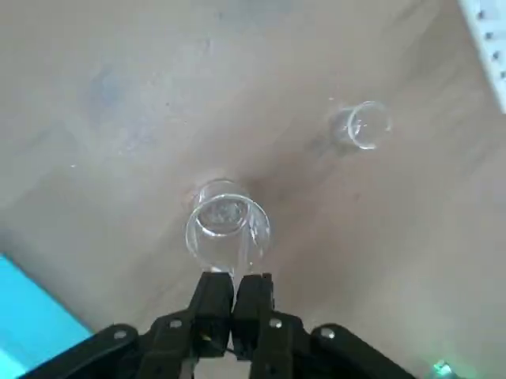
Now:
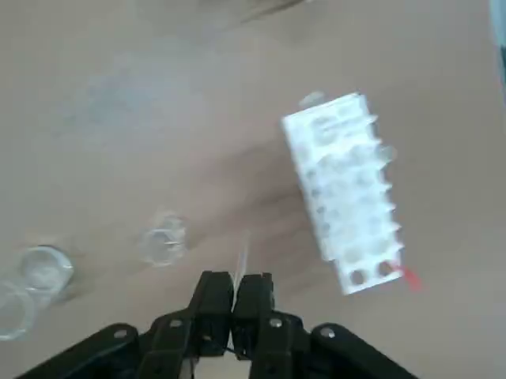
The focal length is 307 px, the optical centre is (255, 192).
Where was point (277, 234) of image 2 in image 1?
[450, 101]
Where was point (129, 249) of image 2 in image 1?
[305, 161]
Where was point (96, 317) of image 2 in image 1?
[283, 254]
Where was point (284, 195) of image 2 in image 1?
[451, 53]
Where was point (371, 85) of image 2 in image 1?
out of view
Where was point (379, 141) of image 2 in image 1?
out of view
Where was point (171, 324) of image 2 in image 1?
on the gripper
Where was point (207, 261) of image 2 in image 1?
[387, 153]
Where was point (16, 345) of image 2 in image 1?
hidden
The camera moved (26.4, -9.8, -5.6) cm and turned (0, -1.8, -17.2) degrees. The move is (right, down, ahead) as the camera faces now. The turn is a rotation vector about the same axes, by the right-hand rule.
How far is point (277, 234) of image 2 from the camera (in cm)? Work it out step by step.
Match in image 1: (450, 101)
Lens distortion: small
With the camera's turn undone = (450, 101) rotated by (0, 1.8, 17.2) degrees = (482, 164)
Shift in x = 482 - 277 = 205 px
Pixels from centre = 482 - 255 = 227 px
Depth = (focal length × move right - pixels from centre × move ahead) / shift = (307 × 26.4 - 227 × (-5.6)) / 205 = (8104.8 - (-1271.2)) / 205 = 9376 / 205 = 45.7 cm
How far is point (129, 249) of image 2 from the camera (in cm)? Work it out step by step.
Match in image 1: (305, 161)
Lens distortion: small
With the camera's turn undone = (305, 161) rotated by (0, 1.8, 17.2) degrees = (322, 179)
Shift in x = 322 - 129 = 193 px
Pixels from centre = 322 - 255 = 67 px
Depth = (focal length × move right - pixels from centre × move ahead) / shift = (307 × 26.4 - 67 × (-5.6)) / 193 = (8104.8 - (-375.2)) / 193 = 8480 / 193 = 43.9 cm
